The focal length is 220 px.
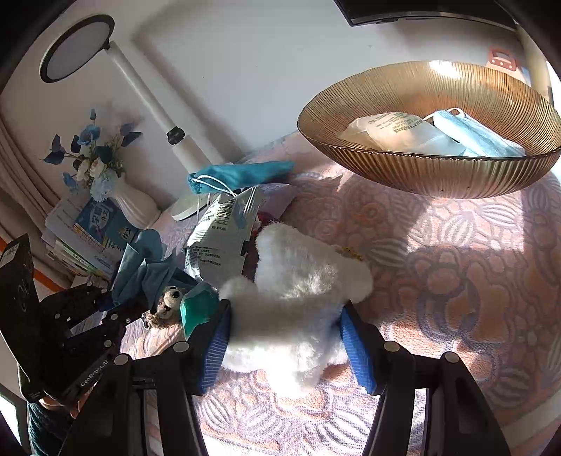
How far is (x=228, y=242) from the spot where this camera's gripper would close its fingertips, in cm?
6.8

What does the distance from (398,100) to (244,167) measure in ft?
0.755

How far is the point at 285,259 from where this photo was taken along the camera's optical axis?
116 millimetres

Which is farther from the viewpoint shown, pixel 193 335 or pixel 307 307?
pixel 307 307

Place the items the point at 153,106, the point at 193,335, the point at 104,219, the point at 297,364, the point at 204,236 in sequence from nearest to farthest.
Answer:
1. the point at 193,335
2. the point at 297,364
3. the point at 204,236
4. the point at 153,106
5. the point at 104,219

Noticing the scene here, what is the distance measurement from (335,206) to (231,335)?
142 millimetres

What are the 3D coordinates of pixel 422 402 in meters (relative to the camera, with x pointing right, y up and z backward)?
(0.073, -0.081, -0.074)

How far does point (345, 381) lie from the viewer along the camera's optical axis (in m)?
0.105

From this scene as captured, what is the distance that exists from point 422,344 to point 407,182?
9.1 centimetres

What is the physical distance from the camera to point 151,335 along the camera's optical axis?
0.223 meters

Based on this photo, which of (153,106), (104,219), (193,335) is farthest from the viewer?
(104,219)

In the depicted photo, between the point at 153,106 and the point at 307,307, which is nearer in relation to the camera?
the point at 307,307

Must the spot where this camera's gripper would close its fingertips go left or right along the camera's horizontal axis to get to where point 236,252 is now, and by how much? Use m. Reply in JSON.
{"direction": "left", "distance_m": 0.036}

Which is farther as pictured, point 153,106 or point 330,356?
point 153,106

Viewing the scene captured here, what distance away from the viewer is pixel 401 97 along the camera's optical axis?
20.9 centimetres

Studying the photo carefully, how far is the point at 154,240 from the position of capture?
18.6 centimetres

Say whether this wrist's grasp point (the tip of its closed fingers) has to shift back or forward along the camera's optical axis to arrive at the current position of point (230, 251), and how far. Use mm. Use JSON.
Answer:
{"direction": "forward", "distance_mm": 33}

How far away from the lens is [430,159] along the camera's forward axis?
0.241 feet

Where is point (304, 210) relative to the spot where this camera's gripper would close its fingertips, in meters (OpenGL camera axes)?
(0.020, 0.074, -0.082)

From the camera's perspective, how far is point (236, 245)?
164mm

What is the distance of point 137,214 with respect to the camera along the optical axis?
485 millimetres

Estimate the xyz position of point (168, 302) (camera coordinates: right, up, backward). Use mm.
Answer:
(-118, -55, -196)

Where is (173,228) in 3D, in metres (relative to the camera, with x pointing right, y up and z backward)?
(-0.210, 0.039, -0.376)

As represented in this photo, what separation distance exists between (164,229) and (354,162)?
0.402 m

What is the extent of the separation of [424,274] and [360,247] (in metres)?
0.053

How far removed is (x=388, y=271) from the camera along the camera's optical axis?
13.1 centimetres

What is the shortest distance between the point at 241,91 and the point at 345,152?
35.2 centimetres
